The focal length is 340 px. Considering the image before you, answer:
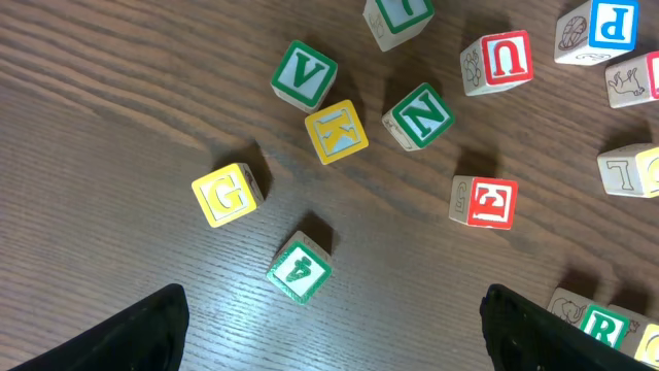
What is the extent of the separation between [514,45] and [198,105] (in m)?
0.202

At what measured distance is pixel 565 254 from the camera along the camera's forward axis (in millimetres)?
240

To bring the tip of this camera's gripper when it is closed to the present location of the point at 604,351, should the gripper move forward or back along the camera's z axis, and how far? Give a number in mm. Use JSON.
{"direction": "back", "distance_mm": 37}

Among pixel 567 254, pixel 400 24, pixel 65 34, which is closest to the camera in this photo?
pixel 400 24

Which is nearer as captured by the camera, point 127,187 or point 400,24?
point 400,24

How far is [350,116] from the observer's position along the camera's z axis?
0.197 meters

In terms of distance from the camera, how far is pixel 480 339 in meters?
0.240

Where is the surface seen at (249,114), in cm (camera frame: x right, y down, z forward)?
(-5.5, -4.8, 22.4)

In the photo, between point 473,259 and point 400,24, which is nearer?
point 400,24

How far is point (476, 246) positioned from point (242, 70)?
0.662 feet

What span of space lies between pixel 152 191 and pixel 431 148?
0.629 feet

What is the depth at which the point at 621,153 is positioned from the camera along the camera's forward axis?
21.9 centimetres

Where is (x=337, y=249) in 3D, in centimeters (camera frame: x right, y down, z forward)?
(0.4, 4.4, 23.2)

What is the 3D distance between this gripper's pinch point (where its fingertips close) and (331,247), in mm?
137

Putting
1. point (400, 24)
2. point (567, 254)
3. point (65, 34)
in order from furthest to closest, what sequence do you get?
1. point (567, 254)
2. point (65, 34)
3. point (400, 24)

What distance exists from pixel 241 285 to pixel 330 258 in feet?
0.210

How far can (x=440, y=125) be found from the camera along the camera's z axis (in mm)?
200

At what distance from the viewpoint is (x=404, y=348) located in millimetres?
238

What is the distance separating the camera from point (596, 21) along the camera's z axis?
0.201m

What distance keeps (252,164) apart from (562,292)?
0.772 ft

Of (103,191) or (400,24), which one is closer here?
(400,24)

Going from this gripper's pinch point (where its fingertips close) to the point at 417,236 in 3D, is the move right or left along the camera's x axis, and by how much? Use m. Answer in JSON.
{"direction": "right", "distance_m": 0.061}

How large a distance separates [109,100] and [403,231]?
0.216 metres

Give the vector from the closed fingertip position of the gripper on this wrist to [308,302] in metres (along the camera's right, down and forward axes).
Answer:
(-0.016, 0.047, 0.138)

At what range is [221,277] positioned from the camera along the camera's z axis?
9.02 inches

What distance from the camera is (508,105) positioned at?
0.232 meters

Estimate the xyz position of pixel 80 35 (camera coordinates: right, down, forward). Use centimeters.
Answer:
(-16.4, -9.8, 21.6)
